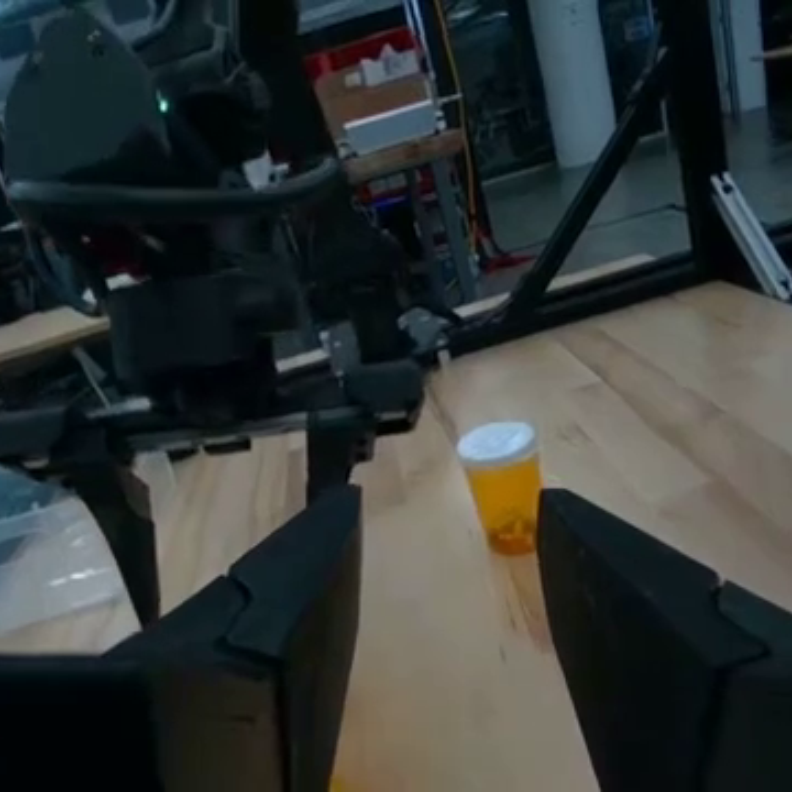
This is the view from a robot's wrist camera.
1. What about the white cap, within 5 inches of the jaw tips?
No.
